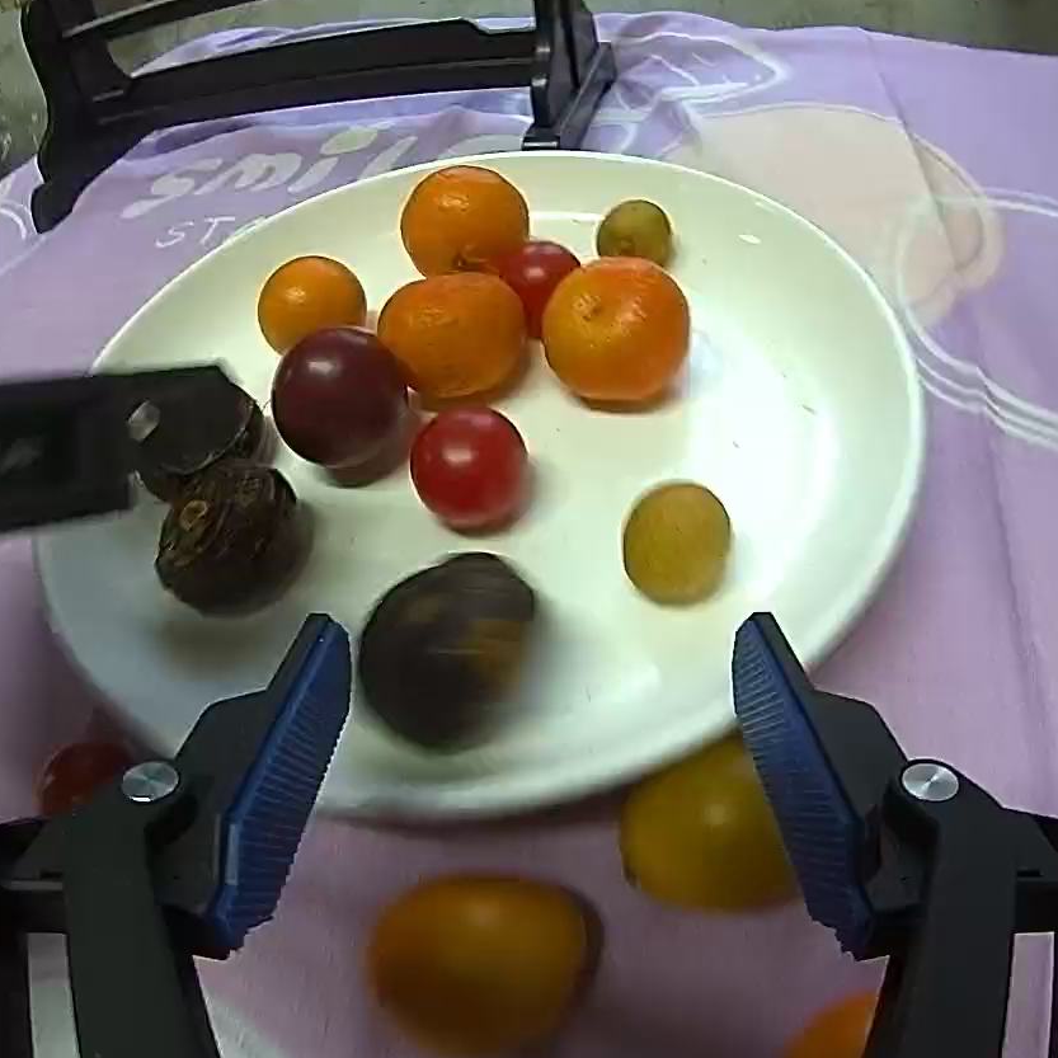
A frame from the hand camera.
Q: So between the red tomato at (465, 455) and the orange at (614, 329), which one is the smaller item in reality?
[A] the red tomato
[B] the orange
A: A
Q: Left or right: which way does the dark brown wrinkled fruit at (445, 639) travel to reach the orange at (614, 329) in this shot?
[A] left
[B] right
A: B
Q: Is the dark brown wrinkled fruit at (445, 639) on the right-hand or left-hand side of the white oval plate at (796, 404) in this picture?
[A] right
[B] left
A: B
Q: Versus the red tomato at (465, 455), is the white oval plate at (796, 404) further right or further left in the image?
[A] right
[B] left
A: A
Q: Which is it in the photo: is the white oval plate at (796, 404) up or down from the dark brown wrinkled fruit at (445, 639)?
[A] down
[B] up
A: B
Q: Is the dark brown wrinkled fruit at (445, 639) too wide for gripper fingers that max out at 13 mm?
[A] No
[B] Yes
A: B
Q: Which is it for the dark brown wrinkled fruit at (445, 639) to reach the orange at (614, 329): farther from the camera, or closer to it?
[A] farther
[B] closer
A: A
